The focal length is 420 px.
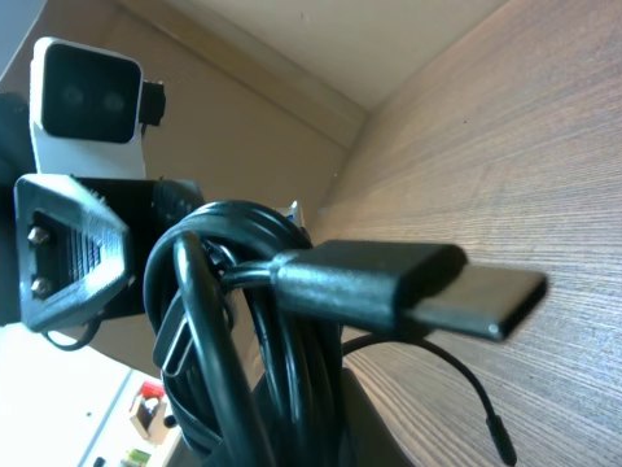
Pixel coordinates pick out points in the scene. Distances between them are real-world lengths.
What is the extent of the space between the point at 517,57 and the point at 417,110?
0.765ft

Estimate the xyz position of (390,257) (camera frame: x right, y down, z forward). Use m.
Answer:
(0.013, 0.004, 0.066)

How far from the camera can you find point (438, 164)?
1.658 feet

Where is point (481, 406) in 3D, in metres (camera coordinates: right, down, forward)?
(0.109, 0.110, 0.266)

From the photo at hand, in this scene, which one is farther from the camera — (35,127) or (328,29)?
(328,29)

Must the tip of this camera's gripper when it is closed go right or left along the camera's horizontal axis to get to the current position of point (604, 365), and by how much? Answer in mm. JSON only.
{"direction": "right", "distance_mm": 147}

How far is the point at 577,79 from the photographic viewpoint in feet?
1.115

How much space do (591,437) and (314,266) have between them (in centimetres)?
20.4

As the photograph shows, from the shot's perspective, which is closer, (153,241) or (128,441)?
(153,241)

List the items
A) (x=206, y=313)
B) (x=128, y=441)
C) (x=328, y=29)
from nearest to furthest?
(x=206, y=313) < (x=328, y=29) < (x=128, y=441)

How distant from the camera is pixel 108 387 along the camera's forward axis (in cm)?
210.2

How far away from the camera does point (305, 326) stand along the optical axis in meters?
0.084

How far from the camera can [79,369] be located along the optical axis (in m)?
2.082

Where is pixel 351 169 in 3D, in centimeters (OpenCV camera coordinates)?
(8.6, -13.6, 89.2)

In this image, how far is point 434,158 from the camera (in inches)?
20.56

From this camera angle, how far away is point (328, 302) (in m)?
0.067

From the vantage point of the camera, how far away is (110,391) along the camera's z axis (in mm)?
2103

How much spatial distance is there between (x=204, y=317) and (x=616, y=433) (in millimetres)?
208

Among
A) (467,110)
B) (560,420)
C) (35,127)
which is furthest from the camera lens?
(467,110)

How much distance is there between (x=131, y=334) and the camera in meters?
0.909

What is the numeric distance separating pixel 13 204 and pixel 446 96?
0.547 m

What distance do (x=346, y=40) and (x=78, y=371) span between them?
2.059m

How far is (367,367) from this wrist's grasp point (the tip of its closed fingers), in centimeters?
34.6

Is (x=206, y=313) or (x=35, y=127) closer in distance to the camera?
(x=206, y=313)

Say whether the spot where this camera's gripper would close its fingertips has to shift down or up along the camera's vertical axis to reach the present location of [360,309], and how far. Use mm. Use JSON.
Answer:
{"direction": "up", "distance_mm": 23}

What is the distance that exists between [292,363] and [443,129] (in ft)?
1.704

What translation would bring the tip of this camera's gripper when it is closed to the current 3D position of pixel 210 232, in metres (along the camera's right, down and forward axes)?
(-0.024, -0.035, 0.003)
